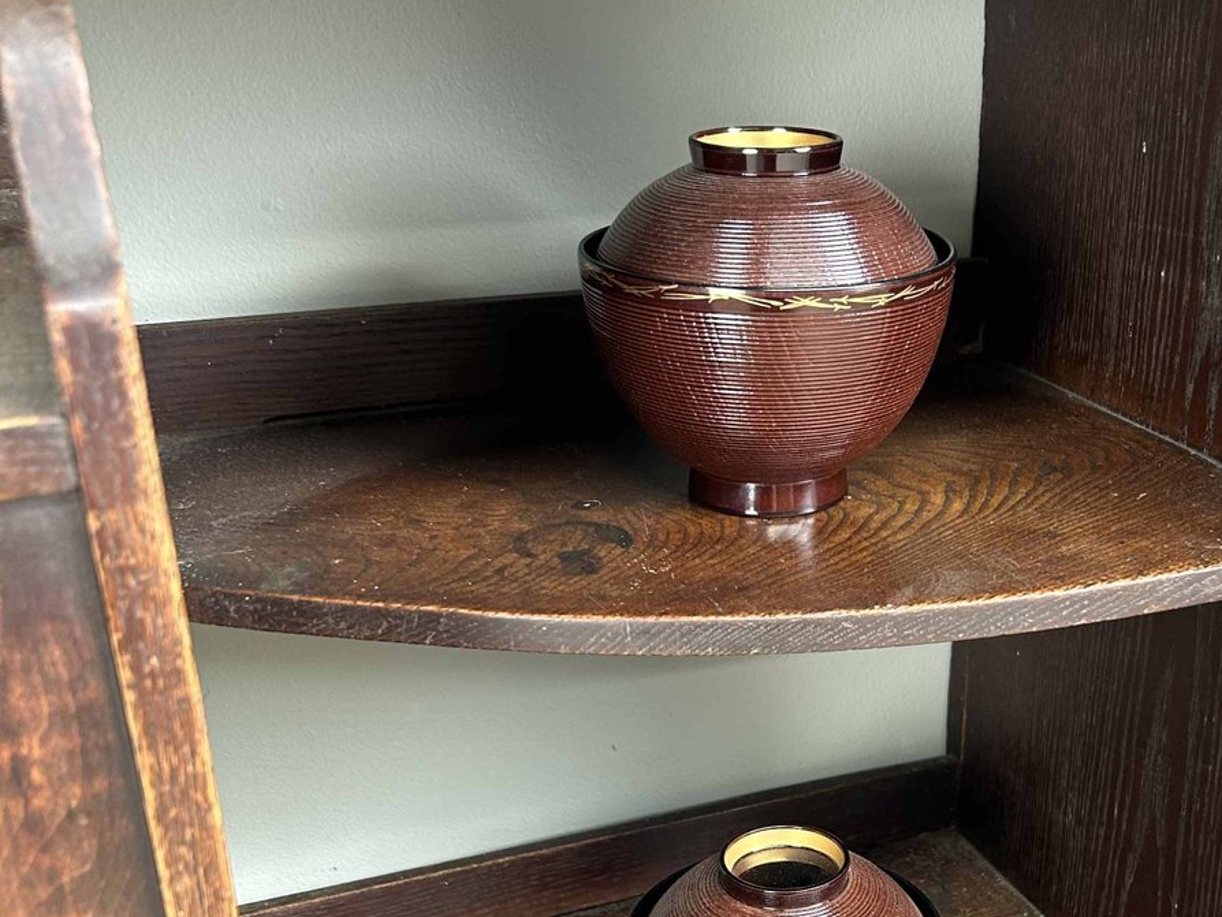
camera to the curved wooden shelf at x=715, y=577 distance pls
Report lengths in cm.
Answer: About 74.1 centimetres.
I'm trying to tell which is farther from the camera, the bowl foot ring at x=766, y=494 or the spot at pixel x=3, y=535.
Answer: The bowl foot ring at x=766, y=494.
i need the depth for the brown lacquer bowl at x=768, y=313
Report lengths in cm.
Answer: About 72.8 centimetres.
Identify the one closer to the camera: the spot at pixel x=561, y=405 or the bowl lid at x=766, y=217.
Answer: The bowl lid at x=766, y=217.
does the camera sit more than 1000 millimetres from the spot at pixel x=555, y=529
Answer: No.
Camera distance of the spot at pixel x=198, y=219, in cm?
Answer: About 83.4 centimetres.
